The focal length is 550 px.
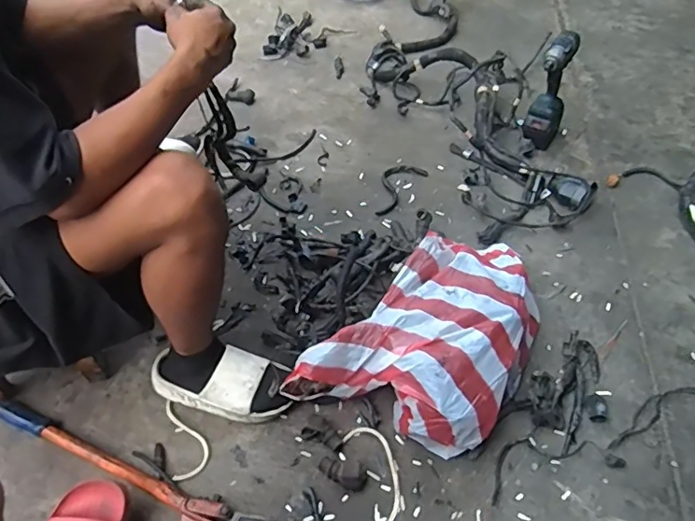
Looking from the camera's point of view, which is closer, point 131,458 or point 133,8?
point 133,8

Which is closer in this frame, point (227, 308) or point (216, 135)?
point (216, 135)

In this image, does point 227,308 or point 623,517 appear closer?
point 623,517

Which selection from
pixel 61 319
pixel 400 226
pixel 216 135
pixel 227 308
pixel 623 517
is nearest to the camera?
pixel 61 319

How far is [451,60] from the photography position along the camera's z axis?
1528 millimetres

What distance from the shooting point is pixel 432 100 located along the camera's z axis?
5.087ft

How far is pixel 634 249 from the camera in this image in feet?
3.950

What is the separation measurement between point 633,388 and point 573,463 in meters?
0.195

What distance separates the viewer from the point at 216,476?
919 millimetres

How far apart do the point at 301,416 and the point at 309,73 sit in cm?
107.6

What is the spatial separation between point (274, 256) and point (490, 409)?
1.893 ft

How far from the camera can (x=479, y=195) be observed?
4.289ft

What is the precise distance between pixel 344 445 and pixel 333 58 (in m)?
1.206

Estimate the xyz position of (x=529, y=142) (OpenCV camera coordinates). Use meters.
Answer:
(0.466, -0.303, 1.402)

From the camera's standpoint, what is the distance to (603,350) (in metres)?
1.052

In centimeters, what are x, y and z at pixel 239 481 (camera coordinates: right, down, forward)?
(-18.1, 37.1, 91.8)

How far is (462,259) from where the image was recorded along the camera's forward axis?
1015 mm

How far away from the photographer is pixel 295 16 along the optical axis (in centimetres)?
182.9

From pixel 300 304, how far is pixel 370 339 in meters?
0.238

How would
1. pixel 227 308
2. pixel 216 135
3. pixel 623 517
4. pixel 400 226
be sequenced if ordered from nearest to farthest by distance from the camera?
pixel 623 517
pixel 216 135
pixel 227 308
pixel 400 226

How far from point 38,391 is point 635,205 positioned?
51.96 inches

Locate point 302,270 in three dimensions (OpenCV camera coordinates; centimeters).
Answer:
(-9.8, 2.1, 118.0)

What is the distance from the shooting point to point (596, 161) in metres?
1.394
